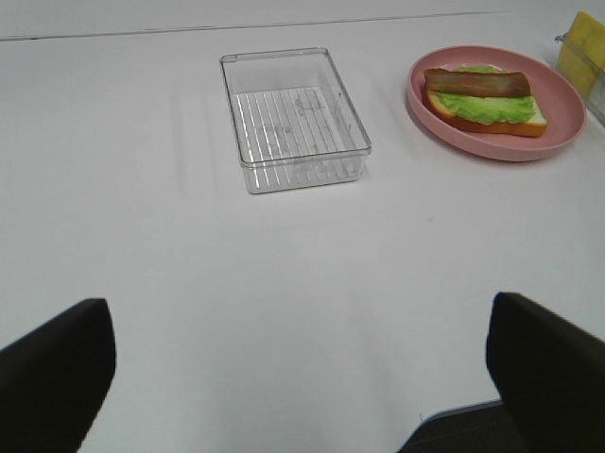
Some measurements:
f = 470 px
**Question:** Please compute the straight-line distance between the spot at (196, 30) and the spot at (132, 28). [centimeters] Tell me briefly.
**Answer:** The 3D distance between the spot at (196, 30) and the spot at (132, 28) comes to 8.9 centimetres.

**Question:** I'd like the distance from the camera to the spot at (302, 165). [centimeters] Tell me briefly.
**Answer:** From where the picture was taken, the spot at (302, 165) is about 46.5 centimetres away.

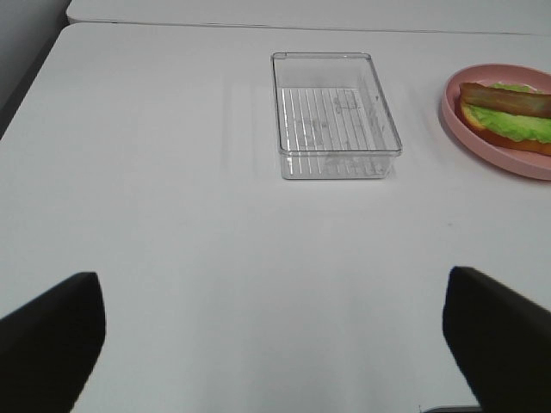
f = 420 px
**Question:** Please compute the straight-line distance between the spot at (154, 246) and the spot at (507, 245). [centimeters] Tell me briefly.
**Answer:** The 3D distance between the spot at (154, 246) and the spot at (507, 245) comes to 35.2 centimetres.

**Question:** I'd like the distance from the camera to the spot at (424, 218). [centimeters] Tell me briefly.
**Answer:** From where the picture was taken, the spot at (424, 218) is about 45.1 centimetres away.

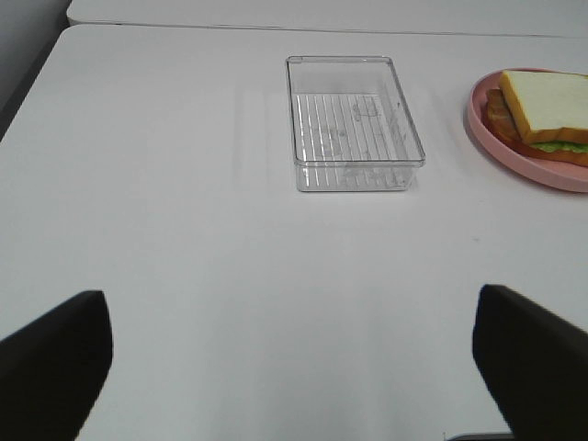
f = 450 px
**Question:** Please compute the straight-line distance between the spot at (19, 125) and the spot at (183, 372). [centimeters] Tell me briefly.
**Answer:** The 3D distance between the spot at (19, 125) and the spot at (183, 372) comes to 36.2 centimetres.

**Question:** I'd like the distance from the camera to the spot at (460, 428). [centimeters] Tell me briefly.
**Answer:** From where the picture was taken, the spot at (460, 428) is about 33.4 centimetres away.

